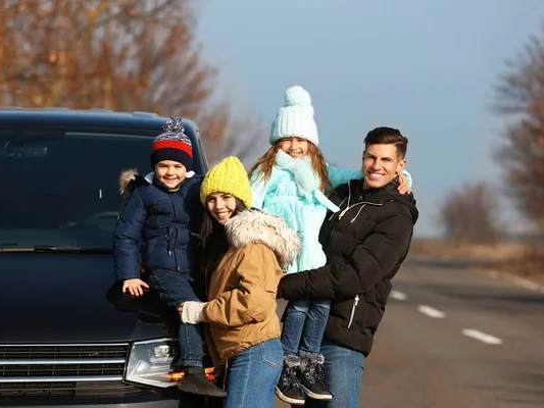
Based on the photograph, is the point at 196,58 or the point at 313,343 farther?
the point at 196,58

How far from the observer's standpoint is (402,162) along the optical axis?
35.6ft

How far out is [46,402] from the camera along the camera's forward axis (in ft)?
30.6

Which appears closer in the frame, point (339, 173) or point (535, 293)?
point (339, 173)

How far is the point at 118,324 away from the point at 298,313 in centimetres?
100

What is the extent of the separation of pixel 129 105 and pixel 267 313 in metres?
51.2

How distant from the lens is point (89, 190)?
12087mm

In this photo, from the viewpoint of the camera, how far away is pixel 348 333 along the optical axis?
10.5 metres

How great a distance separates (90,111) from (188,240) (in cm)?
319

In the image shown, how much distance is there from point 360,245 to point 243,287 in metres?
0.95

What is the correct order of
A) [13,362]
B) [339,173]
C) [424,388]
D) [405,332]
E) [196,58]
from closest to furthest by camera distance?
[13,362] → [339,173] → [424,388] → [405,332] → [196,58]

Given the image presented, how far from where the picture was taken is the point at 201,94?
66.6m

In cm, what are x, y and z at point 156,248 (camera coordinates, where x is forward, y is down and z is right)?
(1026, 18, -46)

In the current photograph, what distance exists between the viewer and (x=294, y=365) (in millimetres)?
10327

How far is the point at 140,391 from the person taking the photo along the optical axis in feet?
31.6

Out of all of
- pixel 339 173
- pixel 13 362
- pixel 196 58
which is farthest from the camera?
pixel 196 58

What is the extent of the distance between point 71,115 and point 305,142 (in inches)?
92.4

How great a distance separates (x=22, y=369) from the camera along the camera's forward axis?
945 centimetres

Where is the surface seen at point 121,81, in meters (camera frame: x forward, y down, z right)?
(53.24, -2.55, -3.11)

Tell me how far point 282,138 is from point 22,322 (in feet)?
6.06

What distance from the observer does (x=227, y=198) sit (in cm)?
995

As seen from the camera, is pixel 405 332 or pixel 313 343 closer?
pixel 313 343

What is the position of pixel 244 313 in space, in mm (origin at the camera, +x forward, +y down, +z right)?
(9553, 408, -102)
